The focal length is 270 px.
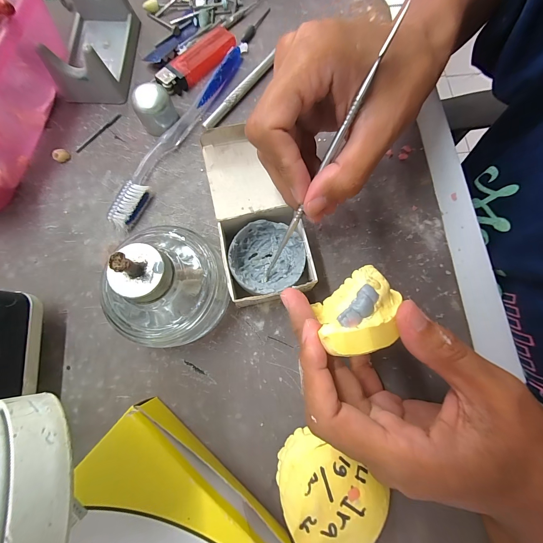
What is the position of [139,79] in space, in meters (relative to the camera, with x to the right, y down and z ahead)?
(-0.118, -0.172, 0.242)

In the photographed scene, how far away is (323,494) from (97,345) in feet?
0.554

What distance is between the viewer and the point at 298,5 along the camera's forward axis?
265 mm

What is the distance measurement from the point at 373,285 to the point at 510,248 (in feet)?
0.444

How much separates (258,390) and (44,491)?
4.80 inches

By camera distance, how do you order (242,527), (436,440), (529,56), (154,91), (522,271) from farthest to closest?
(529,56), (154,91), (522,271), (242,527), (436,440)

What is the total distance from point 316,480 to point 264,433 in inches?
1.80

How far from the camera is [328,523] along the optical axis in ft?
0.449

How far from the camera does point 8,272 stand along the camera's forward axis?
7.92 inches

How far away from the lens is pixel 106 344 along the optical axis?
18.9cm

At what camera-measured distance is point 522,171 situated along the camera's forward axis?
21.4cm

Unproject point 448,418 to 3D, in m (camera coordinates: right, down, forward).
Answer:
(0.080, 0.066, 0.121)

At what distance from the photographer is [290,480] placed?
0.149 meters

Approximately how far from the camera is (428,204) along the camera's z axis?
215 mm

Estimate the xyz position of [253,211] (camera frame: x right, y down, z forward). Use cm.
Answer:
(-1.2, -3.9, 17.5)

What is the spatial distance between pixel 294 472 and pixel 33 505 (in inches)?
4.68

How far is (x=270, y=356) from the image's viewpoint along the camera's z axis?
188 millimetres

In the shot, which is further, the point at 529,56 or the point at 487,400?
the point at 529,56

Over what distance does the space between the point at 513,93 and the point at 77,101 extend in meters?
0.398

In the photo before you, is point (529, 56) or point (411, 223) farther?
point (529, 56)

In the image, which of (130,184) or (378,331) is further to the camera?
(130,184)

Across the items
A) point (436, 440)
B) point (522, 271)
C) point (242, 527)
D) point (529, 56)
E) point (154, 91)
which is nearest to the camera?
point (436, 440)

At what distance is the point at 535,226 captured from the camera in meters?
0.178
